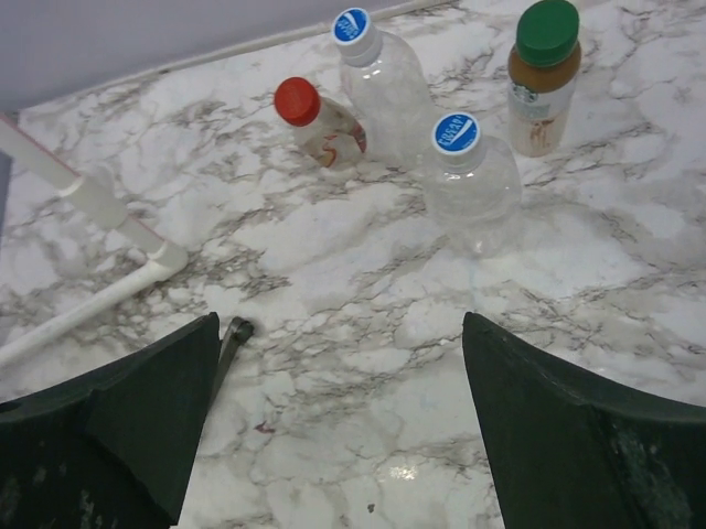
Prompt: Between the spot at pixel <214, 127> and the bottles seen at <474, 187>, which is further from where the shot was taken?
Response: the spot at pixel <214, 127>

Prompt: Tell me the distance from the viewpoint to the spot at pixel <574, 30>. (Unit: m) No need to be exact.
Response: 0.28 m

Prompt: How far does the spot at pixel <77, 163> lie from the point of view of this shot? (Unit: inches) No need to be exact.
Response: 27 in

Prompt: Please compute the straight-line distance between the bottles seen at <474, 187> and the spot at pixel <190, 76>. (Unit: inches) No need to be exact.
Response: 20 in

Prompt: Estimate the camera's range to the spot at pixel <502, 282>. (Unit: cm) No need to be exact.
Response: 44 cm

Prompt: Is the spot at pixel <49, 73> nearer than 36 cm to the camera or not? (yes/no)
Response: no

